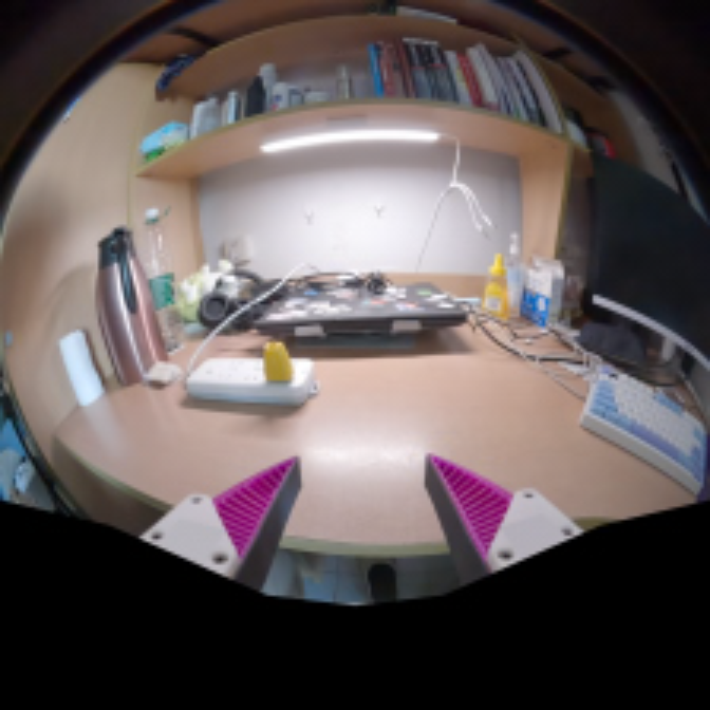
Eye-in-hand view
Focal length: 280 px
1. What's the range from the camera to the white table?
Not visible
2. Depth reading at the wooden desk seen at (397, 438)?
10.5 in
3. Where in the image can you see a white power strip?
(248, 381)
